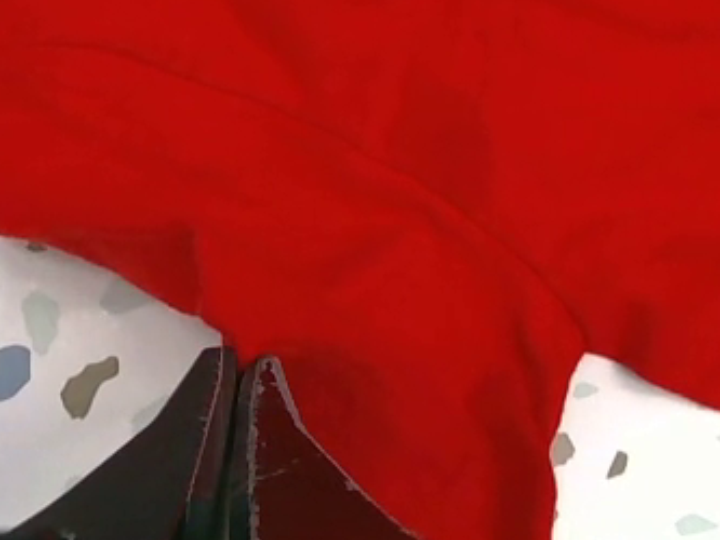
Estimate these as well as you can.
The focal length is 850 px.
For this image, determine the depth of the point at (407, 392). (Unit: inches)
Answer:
9.8 in.
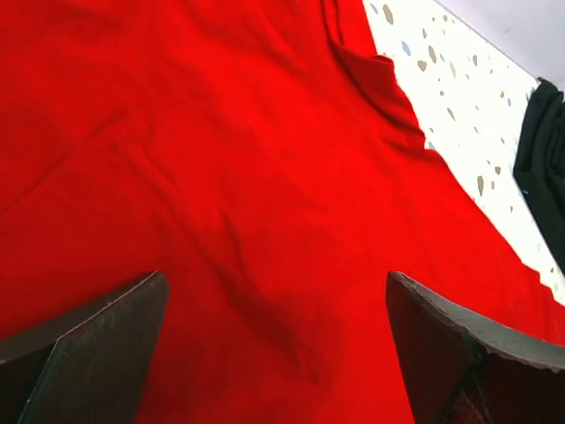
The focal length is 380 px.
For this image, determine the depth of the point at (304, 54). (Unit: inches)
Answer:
9.2 in.
